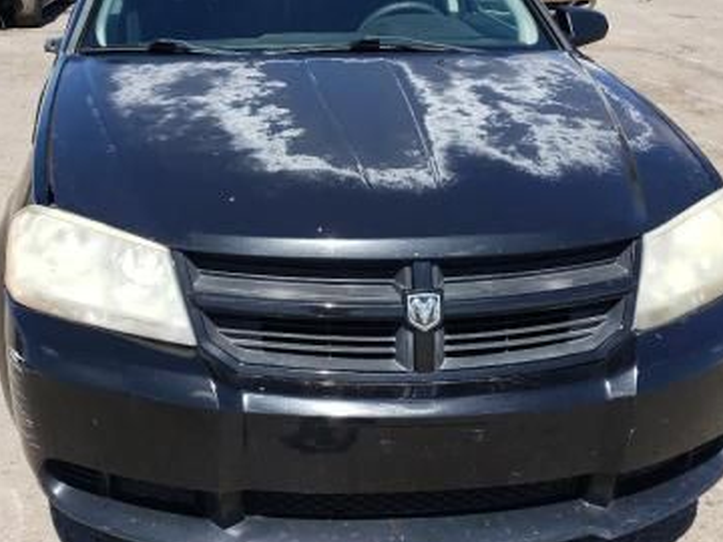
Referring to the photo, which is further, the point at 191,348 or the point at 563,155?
the point at 563,155

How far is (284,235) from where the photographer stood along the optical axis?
2.03 m

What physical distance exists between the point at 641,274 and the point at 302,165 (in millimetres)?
788

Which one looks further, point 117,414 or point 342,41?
point 342,41

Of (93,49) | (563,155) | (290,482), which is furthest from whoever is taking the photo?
(93,49)

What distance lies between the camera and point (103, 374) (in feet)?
6.72

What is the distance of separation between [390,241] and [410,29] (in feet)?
5.34

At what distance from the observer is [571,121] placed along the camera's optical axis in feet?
8.64

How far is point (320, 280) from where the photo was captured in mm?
2019

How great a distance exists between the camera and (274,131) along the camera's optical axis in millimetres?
2457

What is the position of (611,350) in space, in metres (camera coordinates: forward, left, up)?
(2.12, -0.52, -0.16)

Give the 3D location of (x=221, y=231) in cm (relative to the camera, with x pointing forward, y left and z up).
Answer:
(205, 29, 8)

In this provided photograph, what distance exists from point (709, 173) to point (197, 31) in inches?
66.9

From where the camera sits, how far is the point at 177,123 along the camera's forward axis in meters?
2.50

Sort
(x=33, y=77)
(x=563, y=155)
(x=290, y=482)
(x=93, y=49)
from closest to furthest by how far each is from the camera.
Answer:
(x=290, y=482) < (x=563, y=155) < (x=93, y=49) < (x=33, y=77)

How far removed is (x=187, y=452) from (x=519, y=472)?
2.23 ft

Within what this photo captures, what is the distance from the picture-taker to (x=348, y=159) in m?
2.32

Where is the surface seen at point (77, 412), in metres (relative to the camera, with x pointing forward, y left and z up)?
(2.08, 0.60, -0.30)

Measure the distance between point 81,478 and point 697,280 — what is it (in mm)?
1445

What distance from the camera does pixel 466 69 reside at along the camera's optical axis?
301 centimetres

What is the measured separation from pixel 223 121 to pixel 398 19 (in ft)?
3.98

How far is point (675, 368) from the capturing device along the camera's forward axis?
2.17m

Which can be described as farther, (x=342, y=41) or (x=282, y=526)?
(x=342, y=41)
